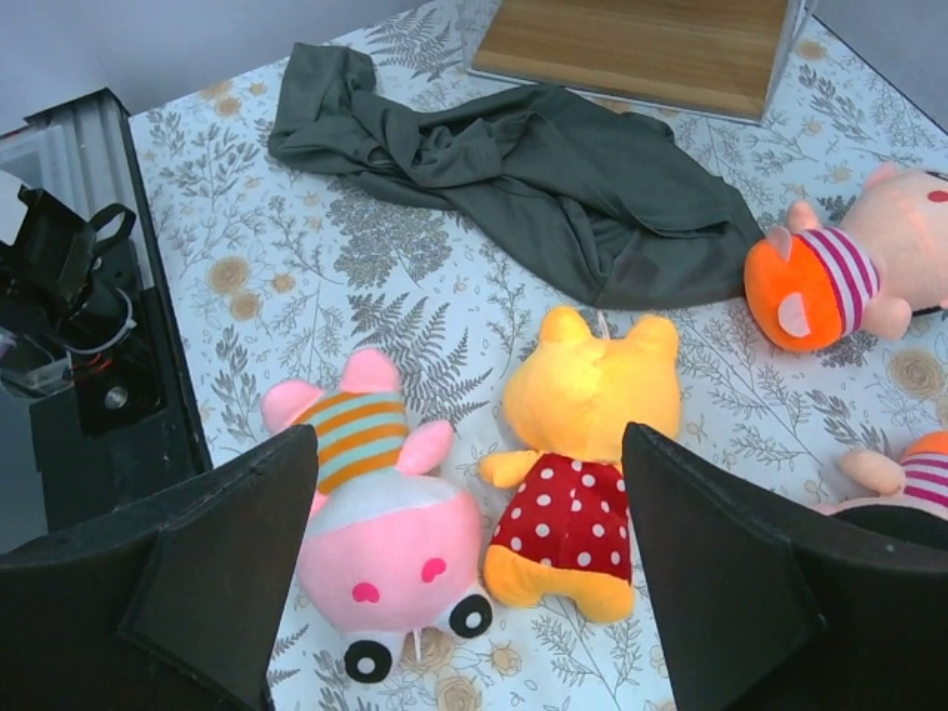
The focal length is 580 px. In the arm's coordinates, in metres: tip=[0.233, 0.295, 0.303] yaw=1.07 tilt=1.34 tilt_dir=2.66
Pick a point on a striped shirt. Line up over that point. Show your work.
Striped shirt: at (853, 277)
Where the gripper would land: (506, 561)
Gap right in the picture ≈ 0.242 m
Gap up in the picture ≈ 0.180 m
Picture right, in the arm's axes = (cos(yaw), sin(yaw)) = (cos(1.07), sin(1.07)) = (0.480, 0.877)
Picture up, in the arm's axes = (-sin(yaw), cos(yaw)) = (-0.877, 0.480)
Move = gap right * picture right + gap up * picture up = 0.242 * (0.480, 0.877) + 0.180 * (-0.877, 0.480) = (-0.042, 0.299) m
Target = tip + move = (0.233, 0.295) + (-0.042, 0.299) = (0.191, 0.594) m
Distance to move = sqrt((-0.042)^2 + 0.299^2) = 0.302 m
Already lined up (within 0.02 m)? 0.302 >= 0.02, so no
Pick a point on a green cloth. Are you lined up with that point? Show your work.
Green cloth: at (584, 191)
Where the gripper would land: (506, 561)
Gap right in the picture ≈ 0.072 m
Gap up in the picture ≈ 0.302 m
Picture right, in the arm's axes = (cos(yaw), sin(yaw)) = (cos(1.07), sin(1.07)) = (0.480, 0.877)
Picture up, in the arm's axes = (-sin(yaw), cos(yaw)) = (-0.877, 0.480)
Move = gap right * picture right + gap up * picture up = 0.072 * (0.480, 0.877) + 0.302 * (-0.877, 0.480) = (-0.230, 0.208) m
Target = tip + move = (0.233, 0.295) + (-0.230, 0.208) = (0.003, 0.503) m
Distance to move = sqrt((-0.230)^2 + 0.208^2) = 0.310 m
Lined up (within 0.02 m)? 0.310 >= 0.02, so no
